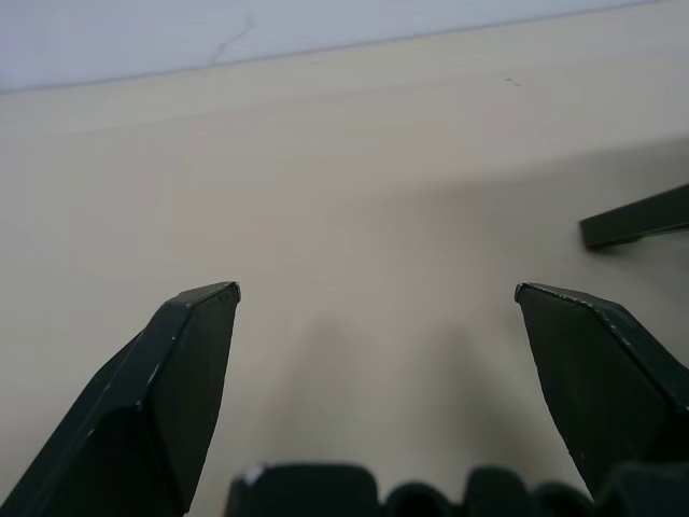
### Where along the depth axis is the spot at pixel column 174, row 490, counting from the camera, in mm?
65 millimetres from the camera.

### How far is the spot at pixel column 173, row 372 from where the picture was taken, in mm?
Roughly 65 millimetres.

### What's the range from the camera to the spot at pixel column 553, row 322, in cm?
Depth: 8.5 centimetres.

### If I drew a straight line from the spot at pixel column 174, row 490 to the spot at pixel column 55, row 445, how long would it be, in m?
Close to 0.019 metres.

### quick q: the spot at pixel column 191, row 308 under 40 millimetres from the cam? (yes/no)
no

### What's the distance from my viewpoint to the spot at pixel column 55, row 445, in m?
Around 0.055 metres.

